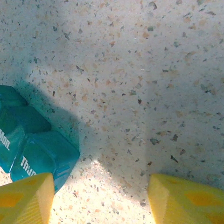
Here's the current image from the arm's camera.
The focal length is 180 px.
[INFO] the box located at (29, 140) depth value (centimeters): 10.4
[INFO] depth of the tabletop located at (159, 70) (centimeters): 8.9
[INFO] the surface at (207, 71) distance to camera (centimeters): 8.0
[INFO] the surface at (78, 121) depth (centimeters): 11.3
